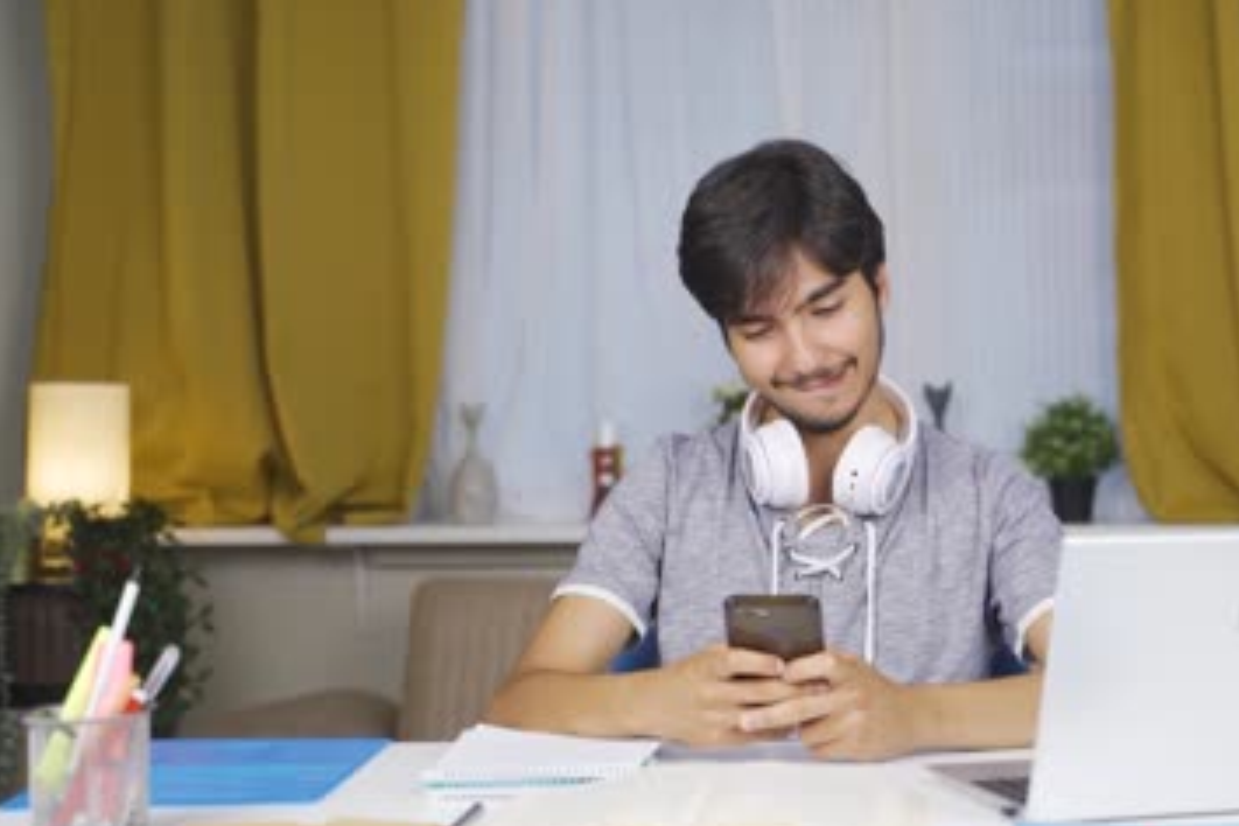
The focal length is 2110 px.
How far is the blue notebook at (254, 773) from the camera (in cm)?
194.9
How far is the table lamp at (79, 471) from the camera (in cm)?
378.5
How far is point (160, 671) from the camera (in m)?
1.681
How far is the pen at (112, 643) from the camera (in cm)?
165.3
